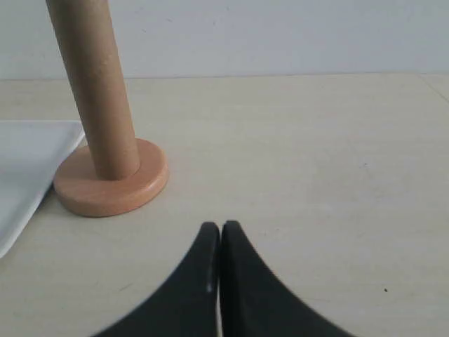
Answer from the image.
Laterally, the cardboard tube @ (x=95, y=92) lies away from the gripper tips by 117 mm to the left.
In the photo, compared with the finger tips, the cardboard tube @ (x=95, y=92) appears higher.
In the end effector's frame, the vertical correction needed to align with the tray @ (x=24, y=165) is 97 mm down.
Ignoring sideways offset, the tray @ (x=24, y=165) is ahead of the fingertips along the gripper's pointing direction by 314 mm.
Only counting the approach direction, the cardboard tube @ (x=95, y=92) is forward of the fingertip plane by 226 mm.
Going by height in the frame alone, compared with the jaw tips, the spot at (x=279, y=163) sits higher.
